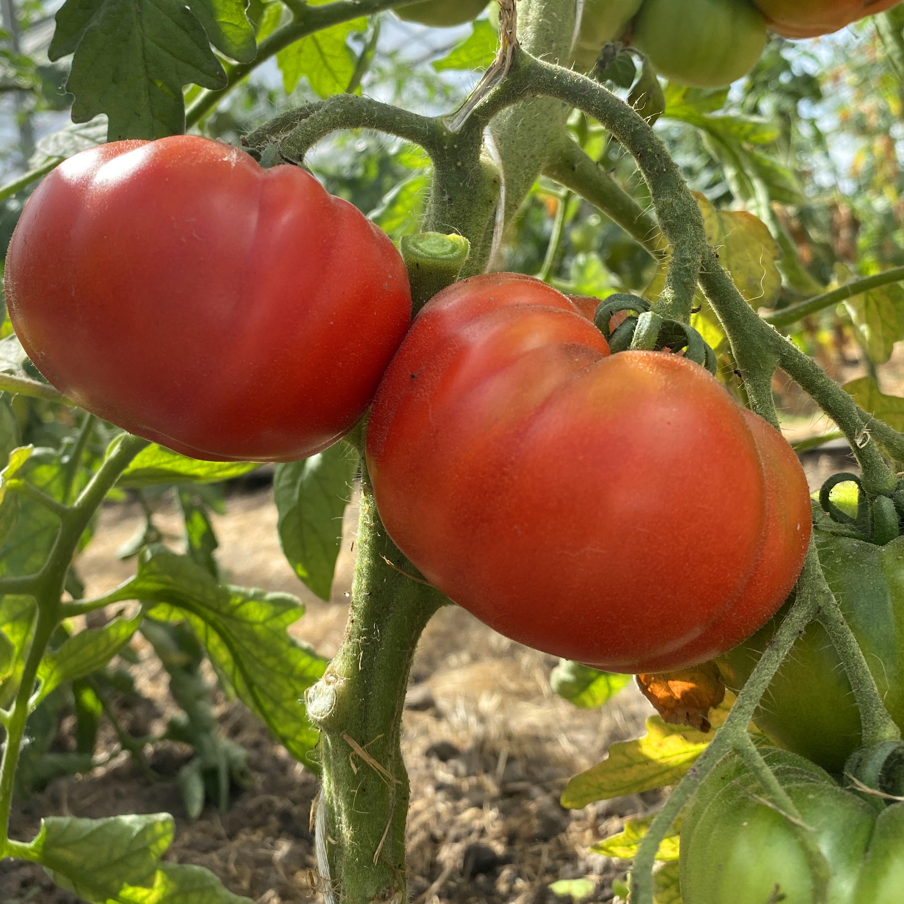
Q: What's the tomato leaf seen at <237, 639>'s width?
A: That'd be about 1.3 inches.
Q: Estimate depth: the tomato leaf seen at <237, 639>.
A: Around 18.3 inches.
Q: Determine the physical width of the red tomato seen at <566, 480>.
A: That'd be about 3.6 inches.
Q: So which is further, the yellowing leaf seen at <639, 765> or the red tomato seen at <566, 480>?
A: The yellowing leaf, it's more distant.
